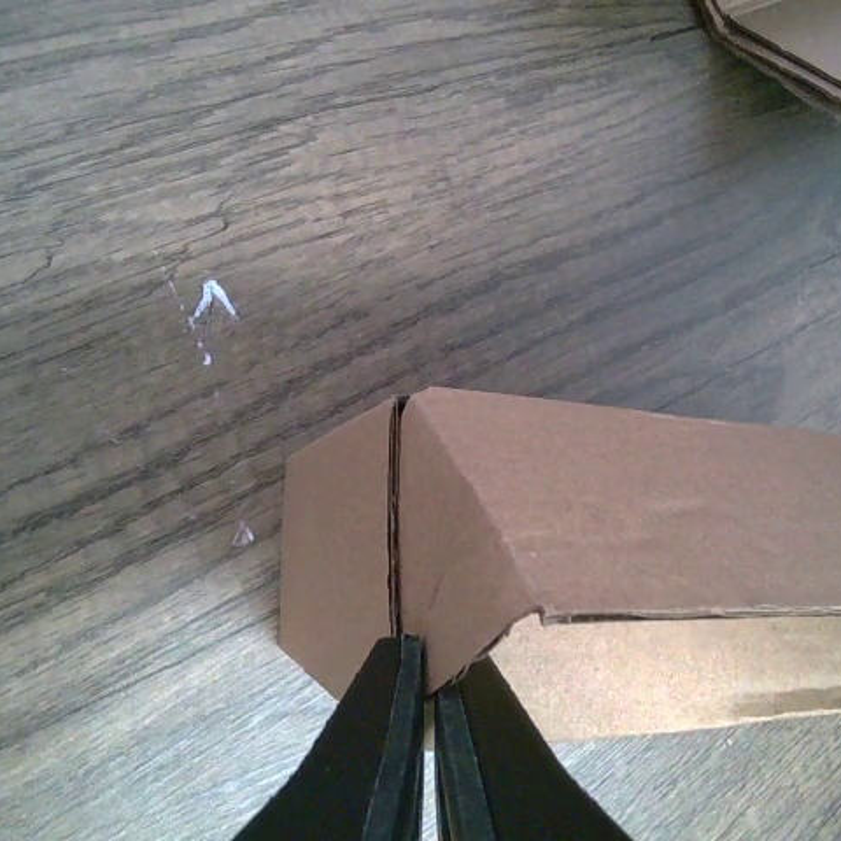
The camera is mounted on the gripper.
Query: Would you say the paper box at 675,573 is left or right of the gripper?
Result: Right
